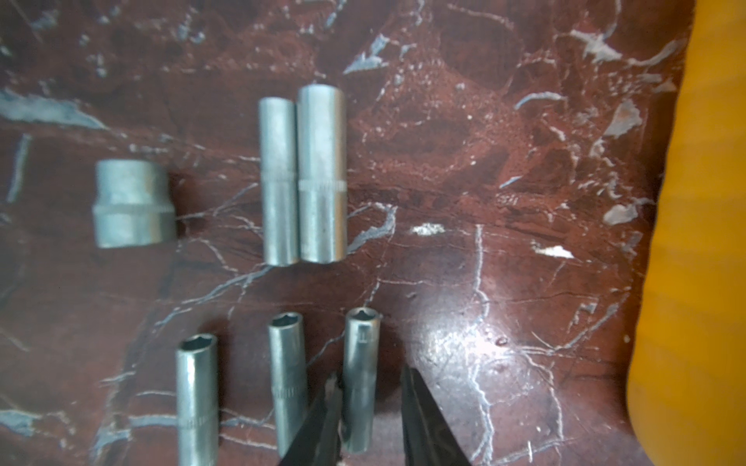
- Align with the long socket at pixel column 198, row 348: left or right?
- left
- Up or down relative to the camera picture to get the arm pointing at the long socket at pixel column 198, row 348?
- up
- Report the depth value at the long socket at pixel column 198, row 348. Round it.
- approx. 0.09 m
